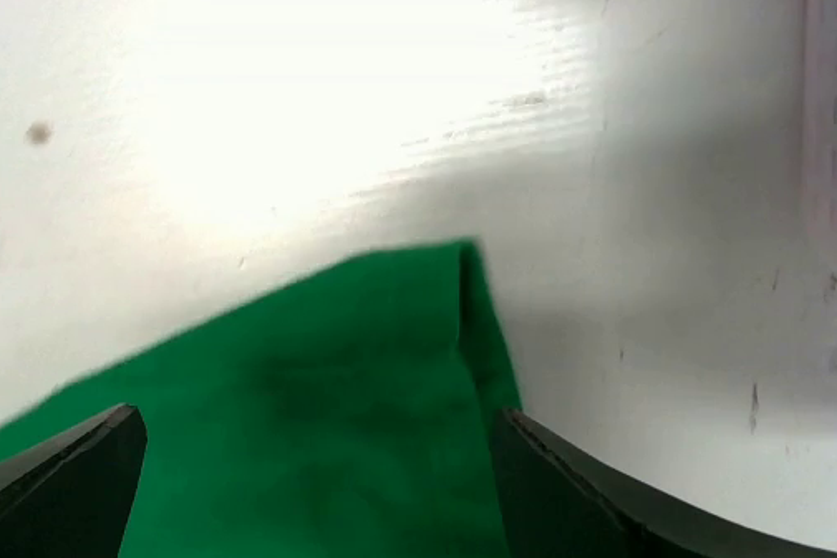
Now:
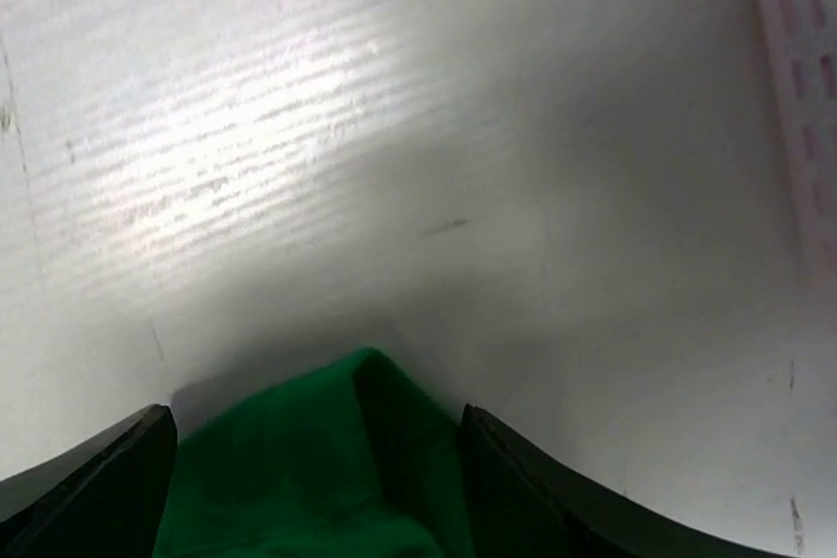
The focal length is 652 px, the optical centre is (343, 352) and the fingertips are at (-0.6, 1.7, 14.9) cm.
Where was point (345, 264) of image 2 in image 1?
[442, 128]
